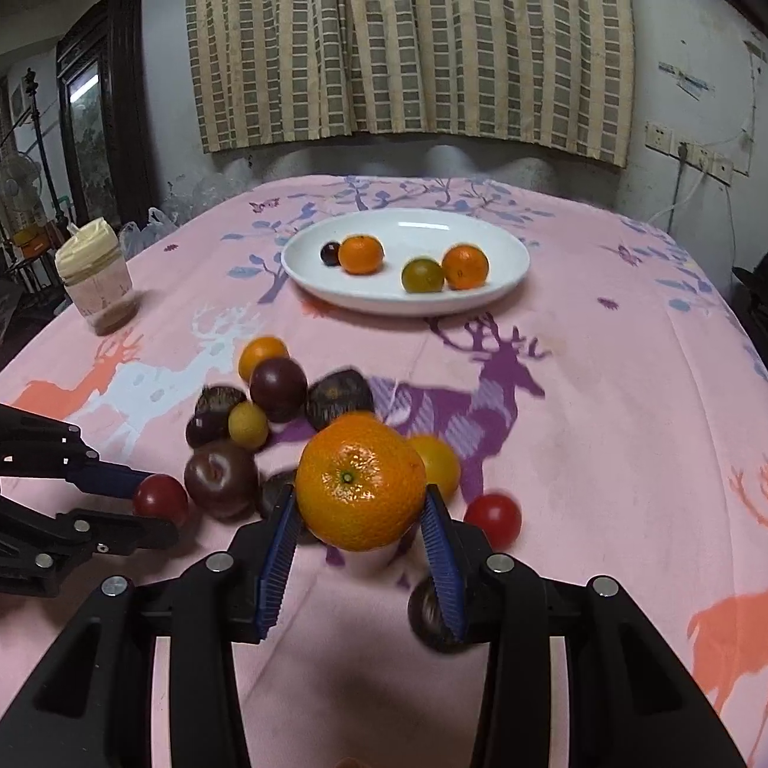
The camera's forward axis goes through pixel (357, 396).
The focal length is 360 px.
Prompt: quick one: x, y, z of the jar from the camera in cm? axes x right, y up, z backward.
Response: (-28.0, 14.2, -28.1)

